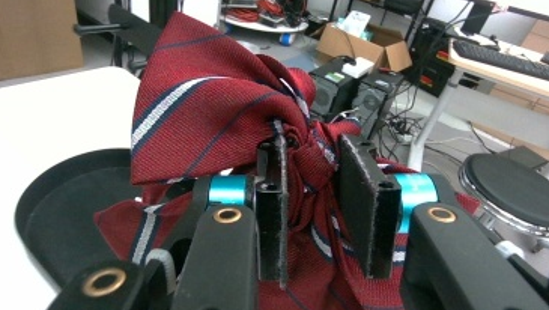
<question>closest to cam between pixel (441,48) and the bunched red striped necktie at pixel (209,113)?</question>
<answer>Should be the bunched red striped necktie at pixel (209,113).</answer>
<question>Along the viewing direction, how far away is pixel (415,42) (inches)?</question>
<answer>Looks like 100.4 in.</answer>
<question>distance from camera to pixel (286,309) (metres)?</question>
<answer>That's 0.111 m.</answer>
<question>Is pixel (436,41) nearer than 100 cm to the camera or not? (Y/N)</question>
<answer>N.</answer>
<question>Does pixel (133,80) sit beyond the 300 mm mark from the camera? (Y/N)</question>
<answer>Y.</answer>
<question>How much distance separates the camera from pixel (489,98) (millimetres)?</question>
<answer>Maybe 1543 mm.</answer>
